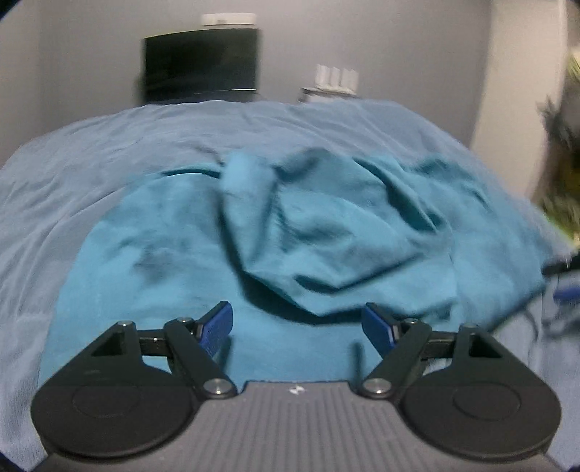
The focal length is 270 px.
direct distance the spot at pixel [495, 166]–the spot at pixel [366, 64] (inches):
56
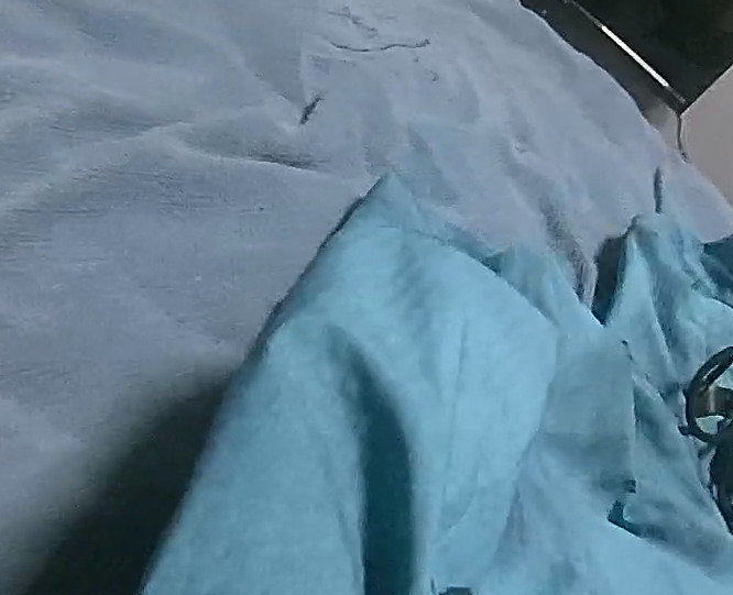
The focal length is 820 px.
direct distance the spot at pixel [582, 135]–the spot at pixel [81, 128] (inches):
23
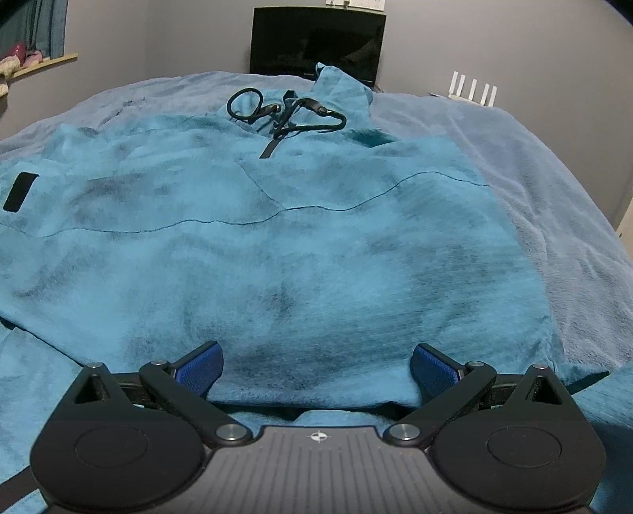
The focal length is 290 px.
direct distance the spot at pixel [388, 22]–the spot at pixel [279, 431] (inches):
72
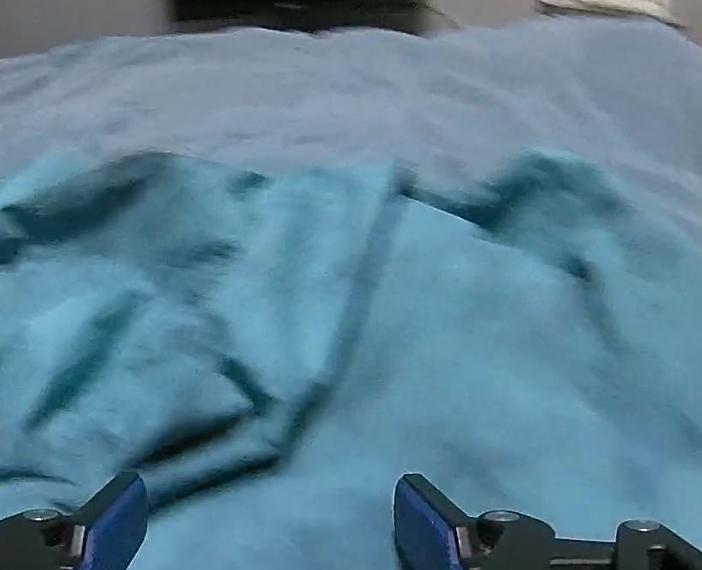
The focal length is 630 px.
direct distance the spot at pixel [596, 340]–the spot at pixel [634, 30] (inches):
21
